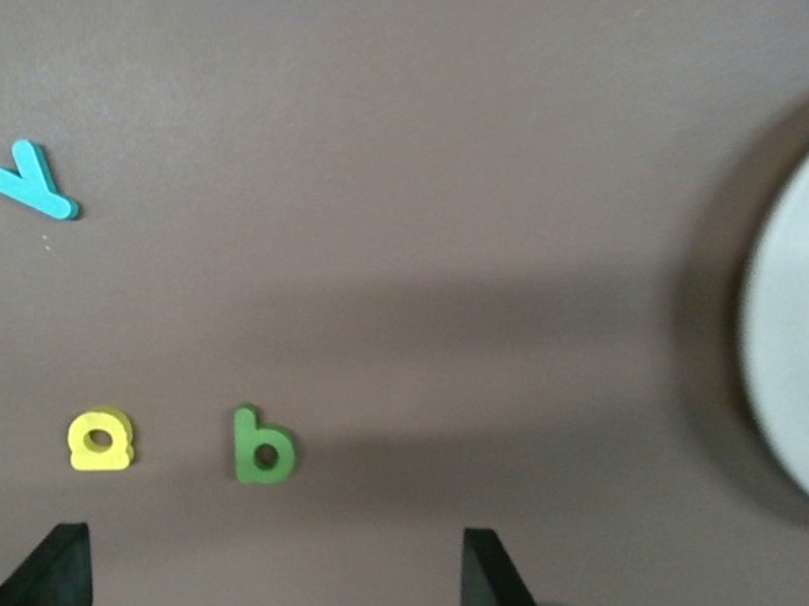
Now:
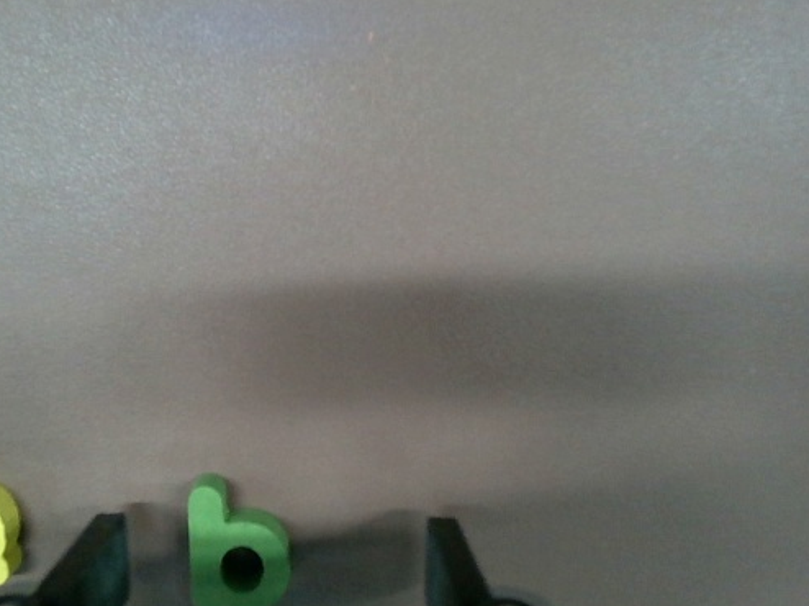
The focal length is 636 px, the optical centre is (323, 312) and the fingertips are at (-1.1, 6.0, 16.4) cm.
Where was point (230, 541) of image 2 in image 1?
[258, 440]
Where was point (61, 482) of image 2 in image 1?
[158, 407]
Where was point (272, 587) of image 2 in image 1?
[285, 467]
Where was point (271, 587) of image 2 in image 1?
[284, 467]
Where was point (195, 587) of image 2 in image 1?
[239, 466]
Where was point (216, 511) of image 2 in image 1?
[251, 423]
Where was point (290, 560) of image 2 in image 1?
[297, 452]
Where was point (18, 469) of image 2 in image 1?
[132, 400]
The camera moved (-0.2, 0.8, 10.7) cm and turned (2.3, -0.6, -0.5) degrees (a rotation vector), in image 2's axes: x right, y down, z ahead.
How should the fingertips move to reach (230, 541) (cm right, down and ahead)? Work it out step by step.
Same point in image 1: (258, 440)
Lens distortion: small
Corrected for the turn = (258, 440) rotated by (-2.3, 0.6, 0.5) degrees = (263, 466)
Disparity in y = 466 - 541 = -75 px
Pixels from centre = 466 - 312 = 154 px
Depth = (focal length * move down - pixels from centre * move ahead) / disparity = (636 * 0.8 - 154 * 10.7) / (-75) = (508.8 - 1647.8) / (-75) = -1139 / (-75) = 15.2 cm
Right of the camera = (x - centre x) * depth / focal length = (230 - 323) * 15.2 / 636 = -2.2 cm
Down from the camera = (y - centre y) * depth / focal length = (541 - 312) * 15.2 / 636 = 5.5 cm
Offset = (right, down, depth) - fingertips = (-2.2, 5.5, 15.2) - (-1.1, 6.0, 16.4) = (-1.1, -0.5, -1.2) cm
Between the fingers? yes
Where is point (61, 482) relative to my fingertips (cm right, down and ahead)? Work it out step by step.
Same point in image 1: (158, 407)
Lens distortion: small
Corrected for the turn = (158, 407) rotated by (-2.3, 0.6, 0.5) degrees = (163, 432)
Disparity in x = 163 - 61 = 102 px
Pixels from centre = 163 - 323 = -160 px
Depth = (focal length * move right - pixels from centre * move ahead) / disparity = (636 * (-0.2) - (-160) * 10.7) / 102 = (-127.2 - (-1712)) / 102 = 1584.8 / 102 = 15.5 cm
Right of the camera = (x - centre x) * depth / focal length = (61 - 323) * 15.5 / 636 = -6.4 cm
Down from the camera = (y - centre y) * depth / focal length = (482 - 312) * 15.5 / 636 = 4.1 cm
Offset = (right, down, depth) - fingertips = (-6.4, 4.1, 15.5) - (-1.1, 6.0, 16.4) = (-5.3, -1.9, -0.9) cm
Between the fingers? no
